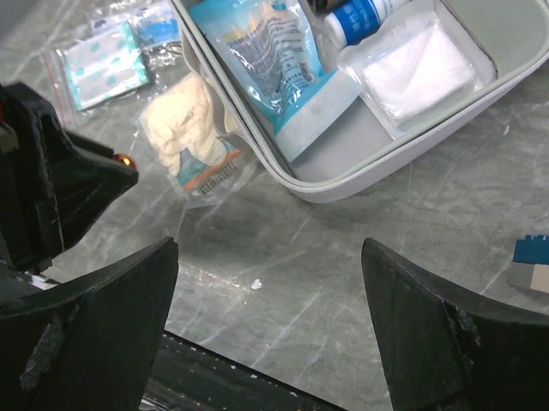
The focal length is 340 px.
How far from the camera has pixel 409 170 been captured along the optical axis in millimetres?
304

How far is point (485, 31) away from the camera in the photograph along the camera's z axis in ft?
0.930

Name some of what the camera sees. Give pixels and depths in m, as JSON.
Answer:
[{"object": "medicine kit", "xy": [360, 171], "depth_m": 0.226}, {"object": "blue label", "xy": [360, 17], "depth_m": 0.288}, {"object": "teal pouch", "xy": [257, 51], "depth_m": 0.307}, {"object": "blue toy brick", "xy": [532, 255], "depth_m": 0.258}]

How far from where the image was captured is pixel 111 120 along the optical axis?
355 millimetres

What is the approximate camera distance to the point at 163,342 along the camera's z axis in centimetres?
32.0

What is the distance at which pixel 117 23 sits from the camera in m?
0.353

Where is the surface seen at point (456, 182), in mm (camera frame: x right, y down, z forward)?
(155, -19, 297)

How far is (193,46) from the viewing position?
0.876 ft

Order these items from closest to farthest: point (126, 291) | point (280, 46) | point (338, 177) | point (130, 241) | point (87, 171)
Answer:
point (126, 291), point (87, 171), point (338, 177), point (280, 46), point (130, 241)

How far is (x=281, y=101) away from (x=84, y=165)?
168 millimetres

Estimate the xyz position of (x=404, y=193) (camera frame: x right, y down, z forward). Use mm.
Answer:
(111, -9, 302)

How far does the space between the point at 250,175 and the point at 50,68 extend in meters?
0.266

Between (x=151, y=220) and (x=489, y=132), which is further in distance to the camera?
(x=151, y=220)

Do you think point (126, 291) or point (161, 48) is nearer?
point (126, 291)

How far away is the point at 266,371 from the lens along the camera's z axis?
11.93 inches

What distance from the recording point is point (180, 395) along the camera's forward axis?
311 mm

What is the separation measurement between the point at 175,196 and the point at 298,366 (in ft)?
0.650

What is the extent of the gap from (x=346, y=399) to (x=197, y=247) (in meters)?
0.191
